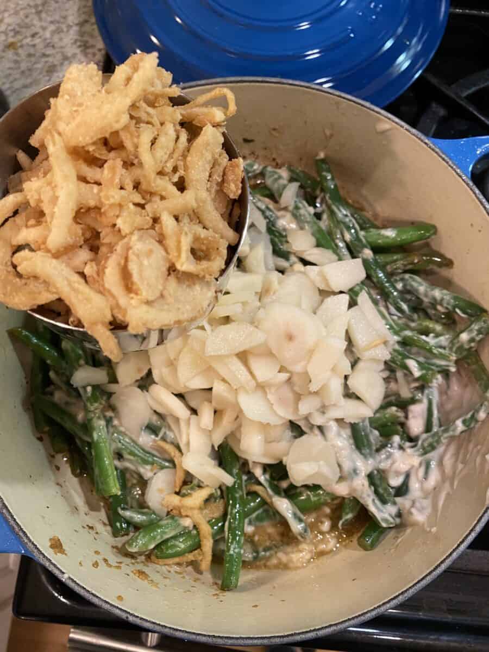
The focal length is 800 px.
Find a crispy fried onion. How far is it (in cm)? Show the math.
Location: (201, 179)
Endpoints: (202, 130), (229, 243)
Apparent span = √((229 - 202)² + (243 - 130)²) = 116 px
True span ≈ 4.1 cm
Distance from the camera = focal length · true span / apparent span = 800 · 4.1 / 116 = 28.3 cm
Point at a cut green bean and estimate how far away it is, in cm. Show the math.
Location: (251, 506)
Endpoints: (153, 552), (324, 489)
Apparent span = √((324 - 153)² + (552 - 489)²) = 182 px
True span ≈ 7.8 cm
Distance from the camera = focal length · true span / apparent span = 800 · 7.8 / 182 = 34.3 cm
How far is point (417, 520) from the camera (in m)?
0.341
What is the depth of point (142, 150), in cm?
26.3
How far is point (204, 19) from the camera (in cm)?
39.7
